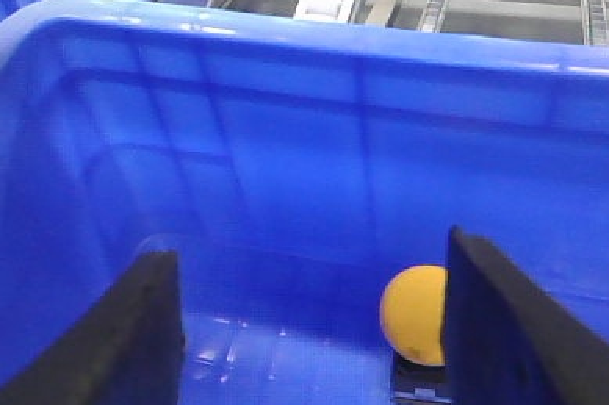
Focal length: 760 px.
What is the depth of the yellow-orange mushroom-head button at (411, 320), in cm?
28.0
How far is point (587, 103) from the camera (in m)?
0.258
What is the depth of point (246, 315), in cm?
37.3
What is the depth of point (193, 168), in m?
0.353
